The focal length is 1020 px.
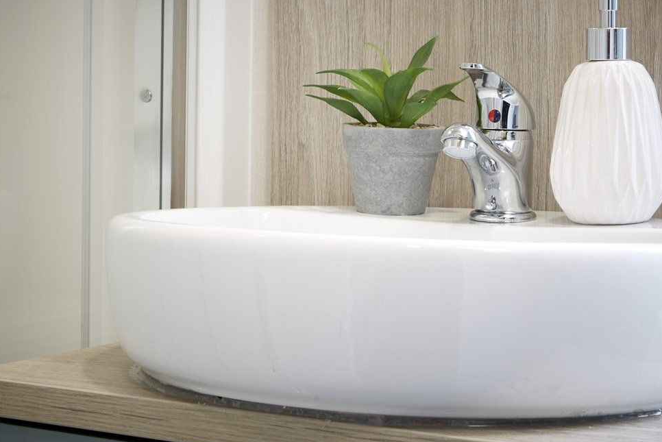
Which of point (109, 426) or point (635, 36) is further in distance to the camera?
point (635, 36)

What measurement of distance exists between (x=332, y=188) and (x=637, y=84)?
1.23ft

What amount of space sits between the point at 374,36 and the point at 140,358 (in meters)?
0.52

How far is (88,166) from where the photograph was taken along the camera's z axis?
43.4 inches

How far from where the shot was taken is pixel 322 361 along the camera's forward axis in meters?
0.64

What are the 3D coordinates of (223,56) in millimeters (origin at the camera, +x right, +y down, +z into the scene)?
(-122, -187, 1154)

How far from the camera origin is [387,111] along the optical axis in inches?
40.0

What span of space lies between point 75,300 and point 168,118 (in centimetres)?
24

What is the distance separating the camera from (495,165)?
3.16ft

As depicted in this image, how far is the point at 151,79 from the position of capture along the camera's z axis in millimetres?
1169

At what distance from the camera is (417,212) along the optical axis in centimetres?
101

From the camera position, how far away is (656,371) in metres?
0.65

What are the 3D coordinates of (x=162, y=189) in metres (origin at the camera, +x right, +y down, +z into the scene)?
(-0.20, -0.04, 1.18)

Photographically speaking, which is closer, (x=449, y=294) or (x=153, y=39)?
(x=449, y=294)

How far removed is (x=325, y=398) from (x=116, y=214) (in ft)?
1.84

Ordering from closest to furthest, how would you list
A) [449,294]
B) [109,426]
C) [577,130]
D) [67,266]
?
1. [449,294]
2. [109,426]
3. [577,130]
4. [67,266]

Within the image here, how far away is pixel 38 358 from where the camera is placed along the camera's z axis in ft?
2.83

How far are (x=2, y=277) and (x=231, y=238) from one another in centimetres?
44

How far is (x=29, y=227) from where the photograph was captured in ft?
3.42

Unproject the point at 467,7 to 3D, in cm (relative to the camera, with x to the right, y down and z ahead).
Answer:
(14, -22, 107)

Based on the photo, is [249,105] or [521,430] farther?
[249,105]

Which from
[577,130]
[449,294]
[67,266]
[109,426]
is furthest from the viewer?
[67,266]

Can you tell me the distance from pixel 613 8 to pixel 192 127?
0.48 meters
